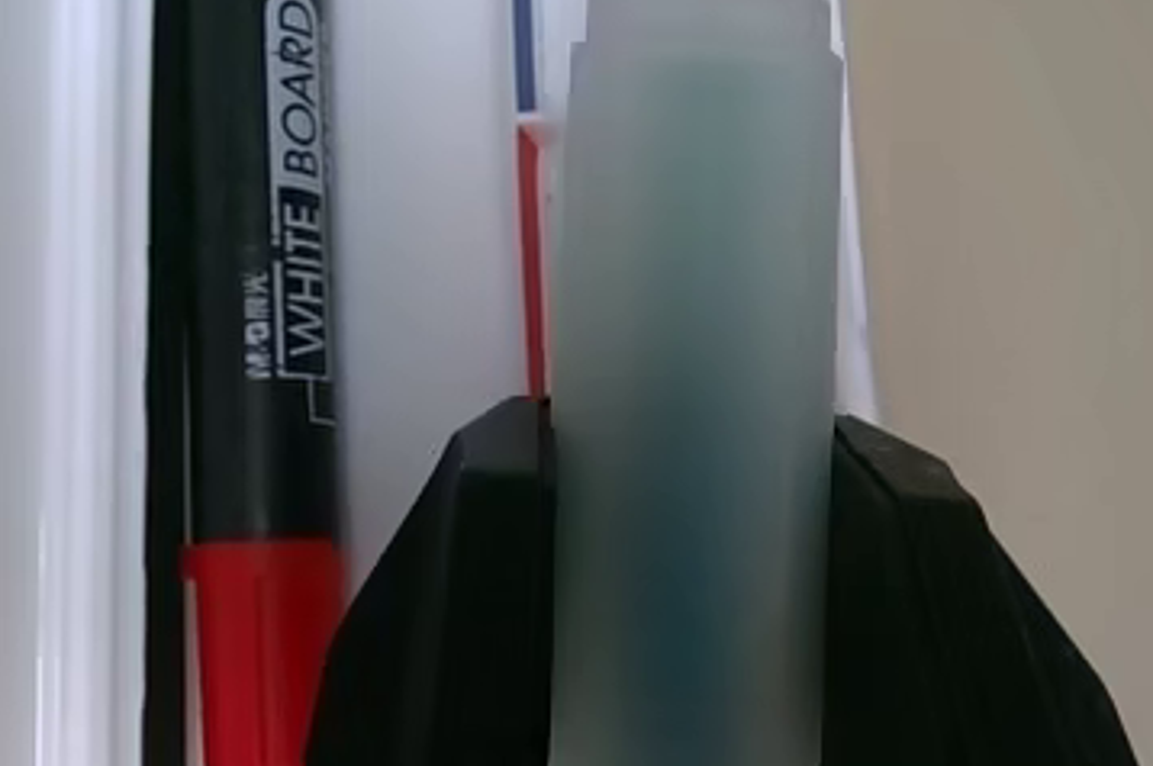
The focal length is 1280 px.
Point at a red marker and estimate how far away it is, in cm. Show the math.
Location: (262, 432)
Endpoints: (194, 322), (329, 320)
Span in pixels = sqrt((329 - 194)^2 + (322 - 320)^2) = 135 px
Real span ≈ 1.6 cm
Distance from the camera = focal length * real span / span in pixels = 1280 * 1.6 / 135 = 15.2 cm
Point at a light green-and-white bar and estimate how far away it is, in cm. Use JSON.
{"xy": [687, 207], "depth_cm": 10.9}
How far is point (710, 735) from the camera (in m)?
0.11
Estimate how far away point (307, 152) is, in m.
0.16
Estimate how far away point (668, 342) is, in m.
0.11
